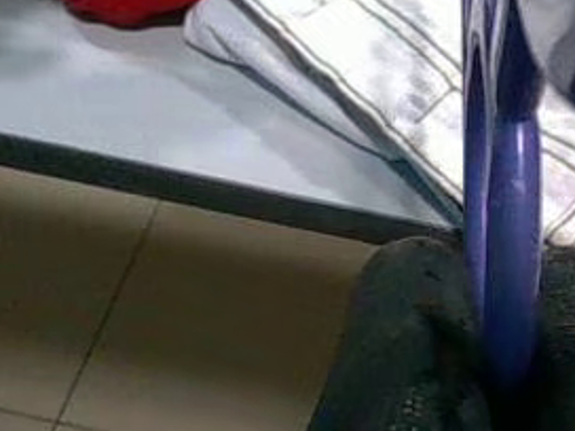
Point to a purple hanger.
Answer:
(497, 146)

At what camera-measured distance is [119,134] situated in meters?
0.29

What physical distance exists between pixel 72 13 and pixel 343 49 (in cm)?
10.7

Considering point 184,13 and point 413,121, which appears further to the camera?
point 184,13

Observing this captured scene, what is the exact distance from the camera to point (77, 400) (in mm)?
967

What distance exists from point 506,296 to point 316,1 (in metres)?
0.25

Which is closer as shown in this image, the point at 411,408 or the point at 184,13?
the point at 411,408

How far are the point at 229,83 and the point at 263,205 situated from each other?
53mm

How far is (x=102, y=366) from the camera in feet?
3.26

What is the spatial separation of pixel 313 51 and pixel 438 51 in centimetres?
4.2

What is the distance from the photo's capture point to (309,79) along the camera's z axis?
0.30 metres

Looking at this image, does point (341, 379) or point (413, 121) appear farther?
point (413, 121)

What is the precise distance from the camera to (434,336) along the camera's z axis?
0.220 ft

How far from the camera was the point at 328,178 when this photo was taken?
0.943ft

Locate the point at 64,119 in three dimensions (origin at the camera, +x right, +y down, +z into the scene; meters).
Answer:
(-0.072, -0.032, 0.296)

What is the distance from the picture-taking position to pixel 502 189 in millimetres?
67

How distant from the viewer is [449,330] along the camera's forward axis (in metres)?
0.07

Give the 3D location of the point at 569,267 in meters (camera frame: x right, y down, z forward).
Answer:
(0.025, 0.005, 0.074)
